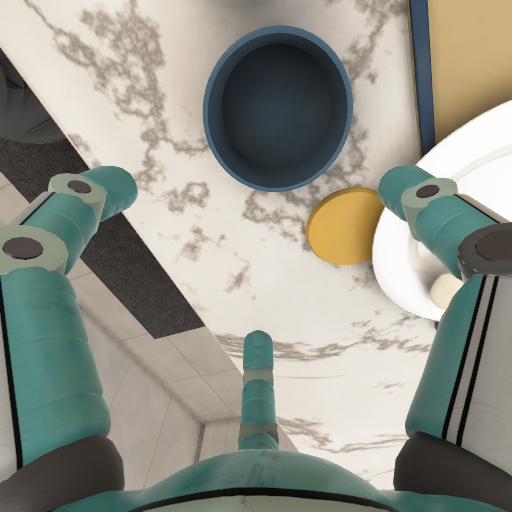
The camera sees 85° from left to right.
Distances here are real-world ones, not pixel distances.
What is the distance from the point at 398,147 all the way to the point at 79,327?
0.242 m

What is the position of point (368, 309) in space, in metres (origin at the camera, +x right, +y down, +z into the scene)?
(0.130, 0.062, 0.320)

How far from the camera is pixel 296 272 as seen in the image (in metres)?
0.295

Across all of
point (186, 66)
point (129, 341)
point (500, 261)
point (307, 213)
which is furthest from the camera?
point (129, 341)

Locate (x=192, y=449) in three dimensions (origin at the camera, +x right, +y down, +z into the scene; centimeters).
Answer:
(-43.2, 131.5, 187.9)

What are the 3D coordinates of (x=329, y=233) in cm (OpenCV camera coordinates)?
(6.9, -2.1, 25.9)

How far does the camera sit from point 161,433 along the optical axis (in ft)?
5.457

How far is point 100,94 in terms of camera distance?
208mm

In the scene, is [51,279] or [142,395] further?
[142,395]

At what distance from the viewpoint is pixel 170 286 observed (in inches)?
51.04

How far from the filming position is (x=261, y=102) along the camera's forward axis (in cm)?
20.1

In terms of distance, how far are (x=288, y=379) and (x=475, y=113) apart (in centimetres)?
37.0

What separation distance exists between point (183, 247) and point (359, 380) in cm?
31.6

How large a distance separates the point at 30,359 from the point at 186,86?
8.26 inches

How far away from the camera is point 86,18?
0.602 ft

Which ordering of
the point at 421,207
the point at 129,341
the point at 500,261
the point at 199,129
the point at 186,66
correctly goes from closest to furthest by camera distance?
the point at 500,261 → the point at 421,207 → the point at 186,66 → the point at 199,129 → the point at 129,341

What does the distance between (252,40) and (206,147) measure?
9.0 cm

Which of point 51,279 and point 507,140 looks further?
point 507,140

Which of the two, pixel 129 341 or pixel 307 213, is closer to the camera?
pixel 307 213

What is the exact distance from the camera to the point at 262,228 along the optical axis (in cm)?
26.7

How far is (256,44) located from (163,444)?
6.632ft

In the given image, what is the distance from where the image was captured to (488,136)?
0.195 metres

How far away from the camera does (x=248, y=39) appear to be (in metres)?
0.146
